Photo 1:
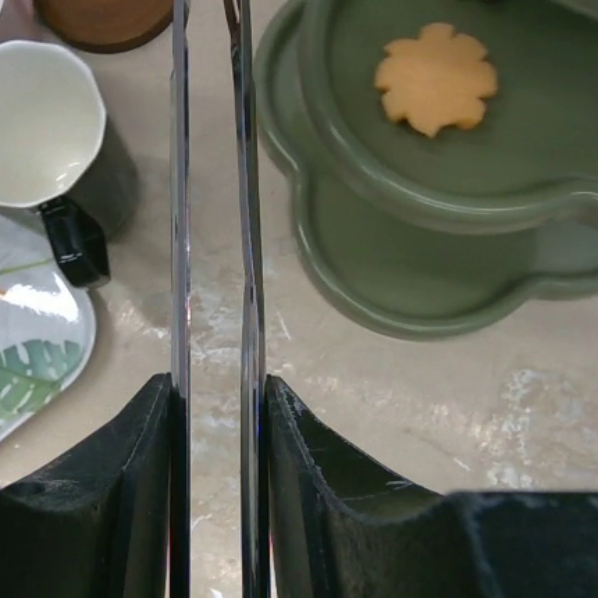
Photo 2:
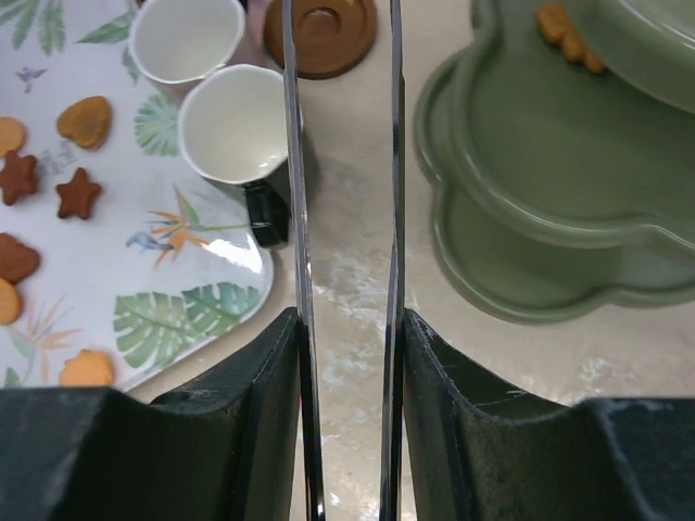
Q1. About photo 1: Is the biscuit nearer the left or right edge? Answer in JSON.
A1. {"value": "right"}

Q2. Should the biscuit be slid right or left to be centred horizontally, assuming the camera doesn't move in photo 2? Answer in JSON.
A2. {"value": "right"}

